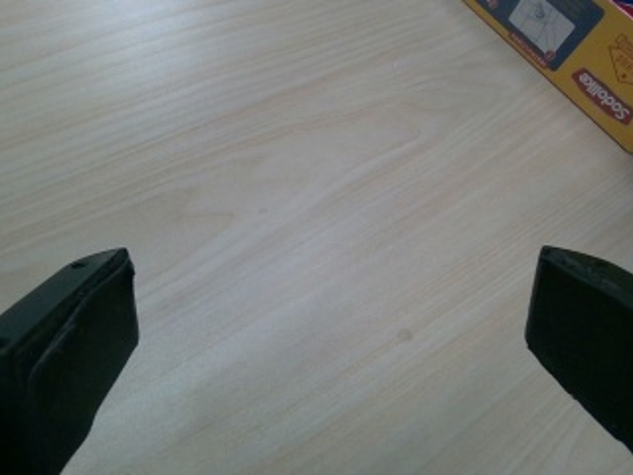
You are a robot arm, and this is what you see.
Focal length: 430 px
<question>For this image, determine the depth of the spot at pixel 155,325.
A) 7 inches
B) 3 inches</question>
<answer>A</answer>
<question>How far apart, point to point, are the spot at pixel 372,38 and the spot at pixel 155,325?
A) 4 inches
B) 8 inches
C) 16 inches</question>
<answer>B</answer>
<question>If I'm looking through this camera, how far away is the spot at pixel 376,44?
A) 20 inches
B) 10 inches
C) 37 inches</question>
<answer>B</answer>
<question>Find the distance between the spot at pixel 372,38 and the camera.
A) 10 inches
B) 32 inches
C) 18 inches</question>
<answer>A</answer>
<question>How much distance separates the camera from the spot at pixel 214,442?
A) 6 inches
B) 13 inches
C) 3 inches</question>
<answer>A</answer>
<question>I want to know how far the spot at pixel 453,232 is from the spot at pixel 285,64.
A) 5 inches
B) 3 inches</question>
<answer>A</answer>
